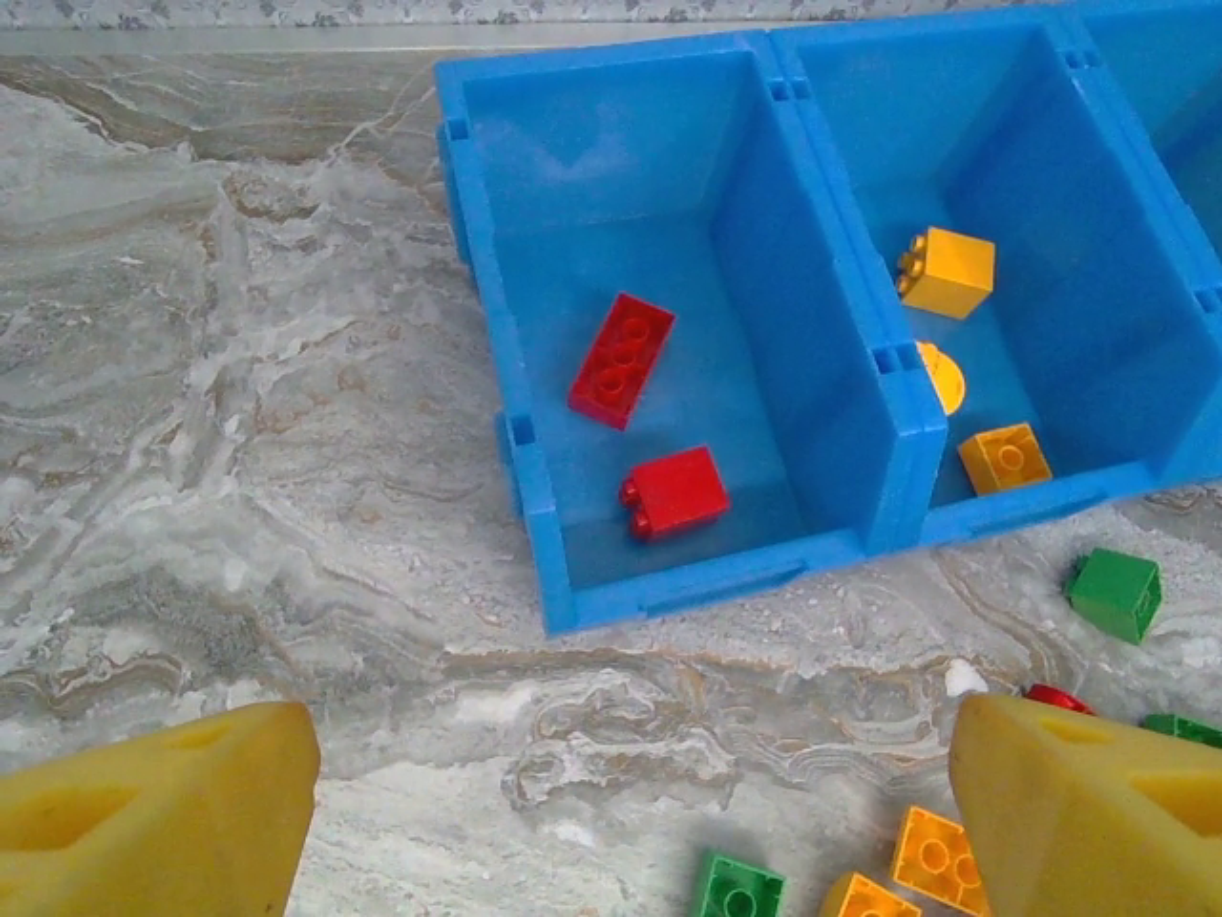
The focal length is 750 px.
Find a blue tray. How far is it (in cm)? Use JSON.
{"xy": [739, 180], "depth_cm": 37.6}
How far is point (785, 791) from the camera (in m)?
0.341
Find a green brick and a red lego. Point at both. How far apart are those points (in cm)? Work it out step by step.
Green brick: pixel (1114, 591), depth ≈ 36.5 cm
Red lego: pixel (617, 367), depth ≈ 37.6 cm
Offset across the image ≈ 26.8 cm
Depth offset = 37.6 − 36.5 = 1.1 cm
Total distance = √(offset across the image² + depth offset²) = √(26.8² + 1.1²) = 26.8 cm
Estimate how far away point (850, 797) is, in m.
0.343
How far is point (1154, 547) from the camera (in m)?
0.400
